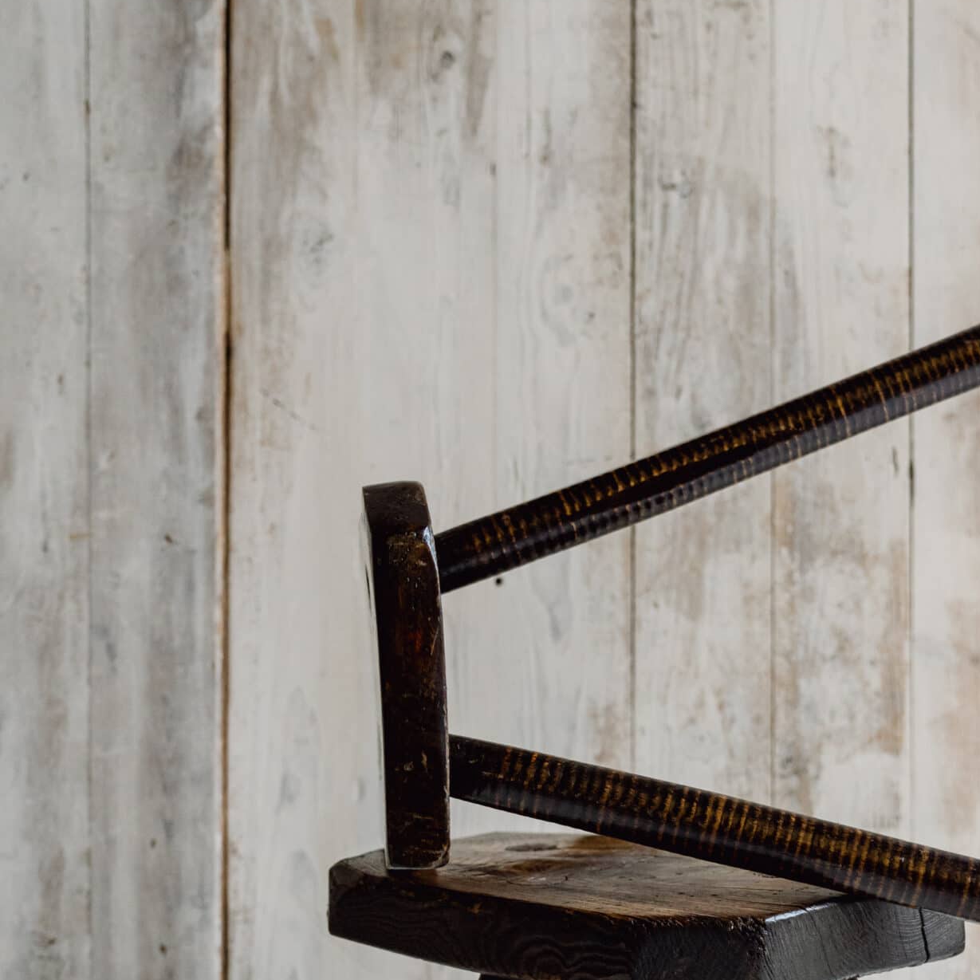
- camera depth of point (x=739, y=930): 1.27 m
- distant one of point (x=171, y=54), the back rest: point (x=171, y=54)
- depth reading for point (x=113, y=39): 1.80 m
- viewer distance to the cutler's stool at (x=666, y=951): 1.27 m
